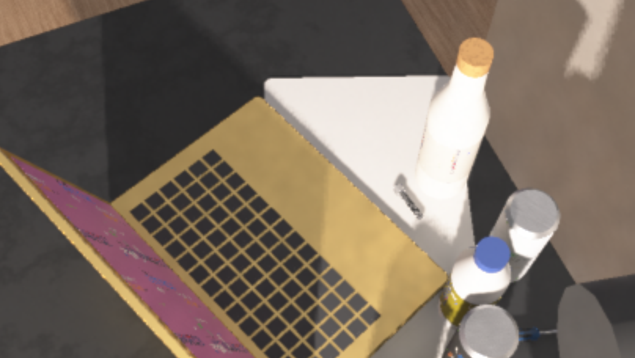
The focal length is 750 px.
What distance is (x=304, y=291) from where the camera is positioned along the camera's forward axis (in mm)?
774

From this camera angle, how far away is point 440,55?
184.9 cm

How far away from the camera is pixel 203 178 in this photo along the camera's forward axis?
833mm

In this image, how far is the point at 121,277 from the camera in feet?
1.979

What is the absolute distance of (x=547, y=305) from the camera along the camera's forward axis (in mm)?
775

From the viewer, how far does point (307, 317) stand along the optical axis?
76.1cm

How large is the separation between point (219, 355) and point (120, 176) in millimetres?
297

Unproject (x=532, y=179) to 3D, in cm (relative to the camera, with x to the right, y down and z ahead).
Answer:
(42.3, 0.0, 144.4)

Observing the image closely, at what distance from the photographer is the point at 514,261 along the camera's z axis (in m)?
0.726

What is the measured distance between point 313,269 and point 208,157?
17.3 cm

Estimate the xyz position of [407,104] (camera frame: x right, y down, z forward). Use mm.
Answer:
(107, -88, 888)

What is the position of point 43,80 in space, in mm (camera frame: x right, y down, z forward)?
(-305, -109, 909)

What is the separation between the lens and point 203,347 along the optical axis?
2.010 feet

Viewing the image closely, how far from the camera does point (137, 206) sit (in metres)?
0.819
